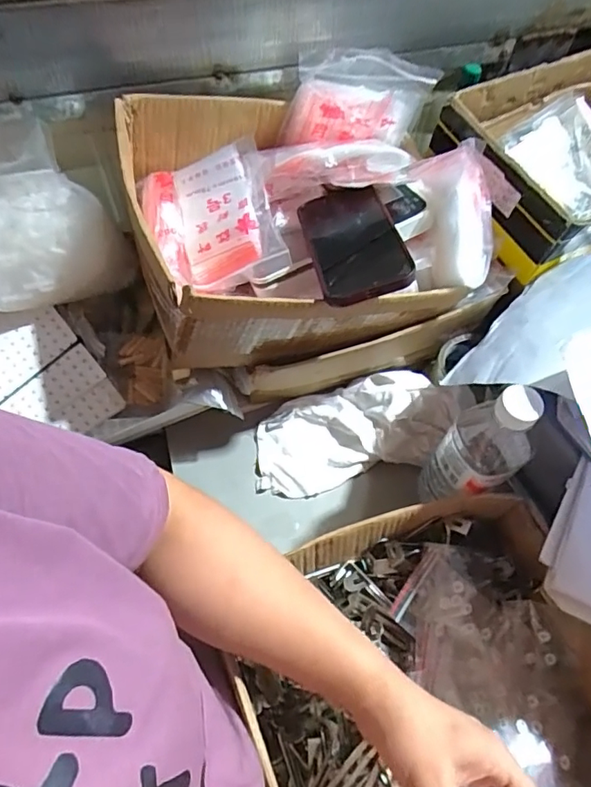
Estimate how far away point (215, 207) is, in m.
0.51
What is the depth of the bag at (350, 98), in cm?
56.5
